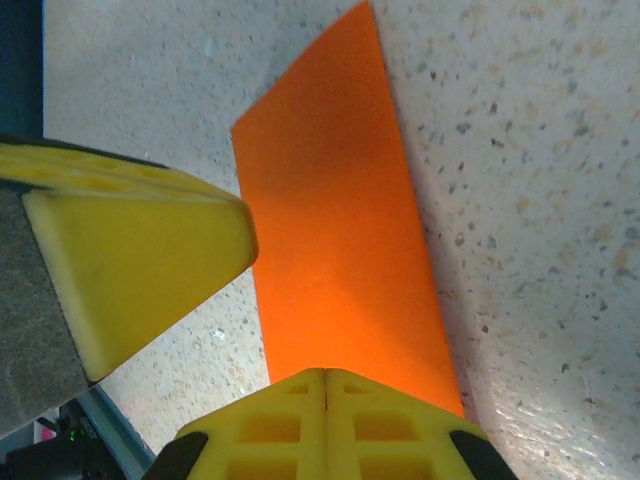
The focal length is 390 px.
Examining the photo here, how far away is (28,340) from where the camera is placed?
0.07m

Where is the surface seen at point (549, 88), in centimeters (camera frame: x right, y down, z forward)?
(6.0, -4.1, 10.3)

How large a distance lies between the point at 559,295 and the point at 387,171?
67 millimetres

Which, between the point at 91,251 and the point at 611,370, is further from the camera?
the point at 611,370

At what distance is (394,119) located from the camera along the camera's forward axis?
0.448 ft

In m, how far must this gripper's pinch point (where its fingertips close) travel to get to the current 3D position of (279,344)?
0.09

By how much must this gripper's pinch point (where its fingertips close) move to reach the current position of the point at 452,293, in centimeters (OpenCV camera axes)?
(4.0, -1.9, 3.0)

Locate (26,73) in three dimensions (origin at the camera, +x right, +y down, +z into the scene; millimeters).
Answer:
(-428, -248, 563)

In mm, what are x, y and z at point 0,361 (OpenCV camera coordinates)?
(-56, 20, 68)

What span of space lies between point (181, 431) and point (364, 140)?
11.4 cm

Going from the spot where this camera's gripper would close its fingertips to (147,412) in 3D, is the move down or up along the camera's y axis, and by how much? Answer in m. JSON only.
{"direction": "down", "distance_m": 0.096}

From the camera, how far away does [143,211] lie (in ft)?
0.23

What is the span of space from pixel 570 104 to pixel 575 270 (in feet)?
0.14

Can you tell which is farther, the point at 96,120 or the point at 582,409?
the point at 96,120

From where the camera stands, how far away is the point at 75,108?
42.8 cm

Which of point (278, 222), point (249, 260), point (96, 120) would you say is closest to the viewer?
point (249, 260)

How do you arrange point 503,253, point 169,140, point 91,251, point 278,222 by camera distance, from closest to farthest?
point 91,251 → point 503,253 → point 278,222 → point 169,140

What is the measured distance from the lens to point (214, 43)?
22.0 cm

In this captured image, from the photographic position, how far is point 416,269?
0.433 ft

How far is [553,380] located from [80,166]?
0.13 meters

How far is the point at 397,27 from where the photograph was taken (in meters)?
0.14

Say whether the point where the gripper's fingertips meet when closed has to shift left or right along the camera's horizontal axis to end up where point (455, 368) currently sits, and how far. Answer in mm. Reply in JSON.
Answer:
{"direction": "right", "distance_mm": 41}

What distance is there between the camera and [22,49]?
1.833ft

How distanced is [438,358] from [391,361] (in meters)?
0.02

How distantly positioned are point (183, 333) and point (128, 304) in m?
0.20

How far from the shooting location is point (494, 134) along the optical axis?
0.11 metres

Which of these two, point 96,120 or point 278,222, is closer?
point 278,222
